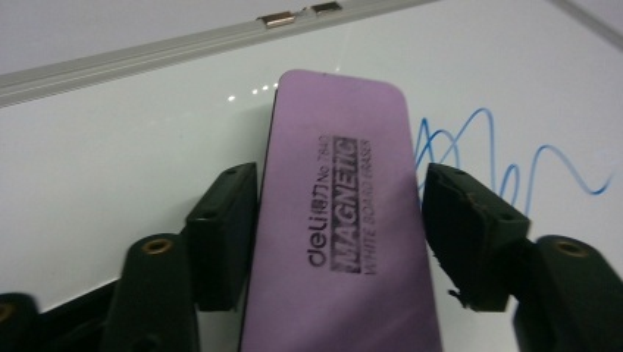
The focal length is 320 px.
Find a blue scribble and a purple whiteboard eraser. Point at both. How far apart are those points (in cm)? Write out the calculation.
Blue scribble: at (425, 150), depth ≈ 15.2 cm
Purple whiteboard eraser: at (340, 298), depth ≈ 7.5 cm
Gap in the image plane ≈ 6.3 cm
Depth gap = 15.2 − 7.5 = 7.7 cm
Distance = √(gap in the image plane² + depth gap²) = √(6.3² + 7.7²) = 9.9 cm
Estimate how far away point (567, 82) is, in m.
0.200
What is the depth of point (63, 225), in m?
0.109
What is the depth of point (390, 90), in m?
0.114
